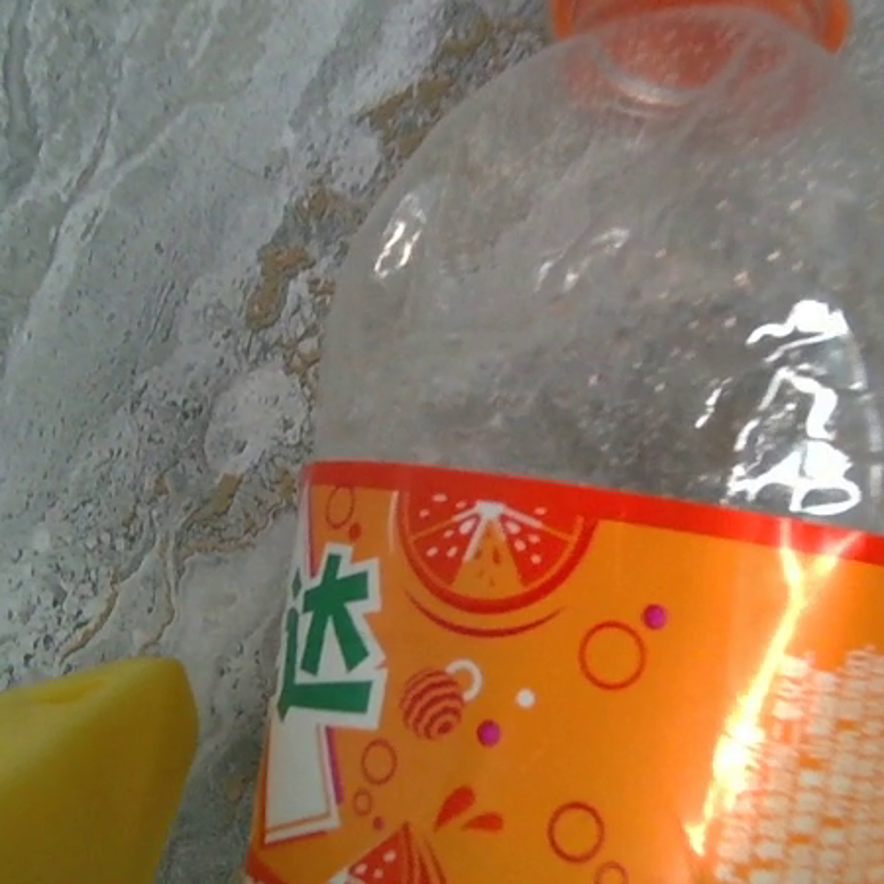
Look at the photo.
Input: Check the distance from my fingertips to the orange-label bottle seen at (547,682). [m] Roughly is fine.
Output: 0.05 m
